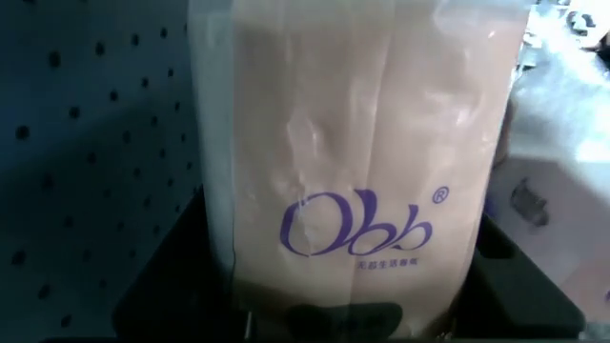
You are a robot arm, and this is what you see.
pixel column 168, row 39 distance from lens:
201 millimetres
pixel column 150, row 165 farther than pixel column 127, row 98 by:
30 millimetres
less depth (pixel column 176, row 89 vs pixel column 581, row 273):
pixel column 581, row 273
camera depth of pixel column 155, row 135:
212 millimetres
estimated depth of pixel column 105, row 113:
168 millimetres
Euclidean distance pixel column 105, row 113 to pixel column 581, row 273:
243 millimetres
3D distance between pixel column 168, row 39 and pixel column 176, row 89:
34 millimetres
